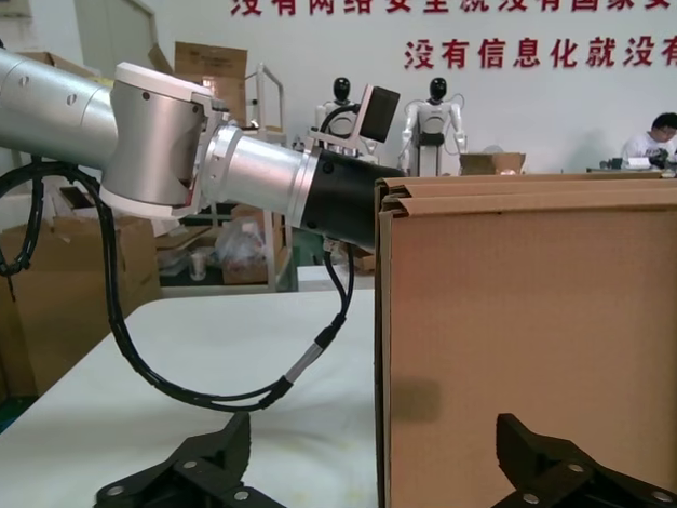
The surface at (258,51) lies at roughly 4.02 meters from the camera.
Of the surface at (55,319) and the surface at (409,145), the one nearer the lens is the surface at (55,319).
The actual distance between the surface at (432,38) and the surface at (162,332) is close to 4.09 meters.
In this image, the surface at (432,38) is behind the surface at (631,215) by roughly 3.76 meters.
The range from the camera to the surface at (553,371) is 0.21 meters.
From where the picture was taken, the surface at (162,332) is about 0.66 meters away.
From the surface at (409,145) to the surface at (55,319) it is 3.05 meters.
The segment joining the surface at (553,371) and the surface at (631,215) has a length of 0.08 meters.
